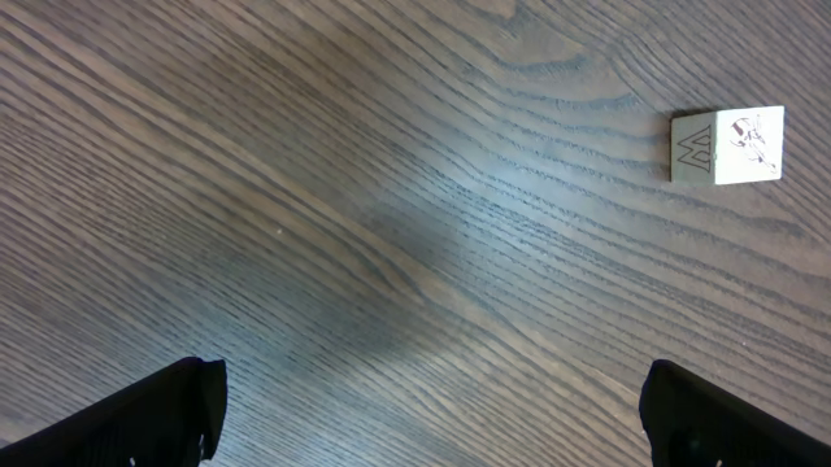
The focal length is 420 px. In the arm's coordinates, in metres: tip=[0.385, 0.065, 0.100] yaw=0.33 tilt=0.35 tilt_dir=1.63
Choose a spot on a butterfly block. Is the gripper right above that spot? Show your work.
Butterfly block: pixel (725, 142)
Where the gripper would land: (393, 277)
Offset right in the image ≈ 0.138 m
Offset up in the image ≈ 0.063 m
Image right, in the arm's axes = (cos(yaw), sin(yaw)) = (cos(0.33), sin(0.33)) = (0.946, 0.324)
Image up, in the arm's axes = (-sin(yaw), cos(yaw)) = (-0.324, 0.946)
Move = offset right × image right + offset up × image up = 0.138 × (0.946, 0.324) + 0.063 × (-0.324, 0.946) = (0.110, 0.104) m
Goal = tip + move = (0.385, 0.065) + (0.110, 0.104) = (0.495, 0.169) m
Length of the move = √(0.110² + 0.104²) = 0.151 m
Lined up (within 0.02 m)? 0.151 ≥ 0.02, so no
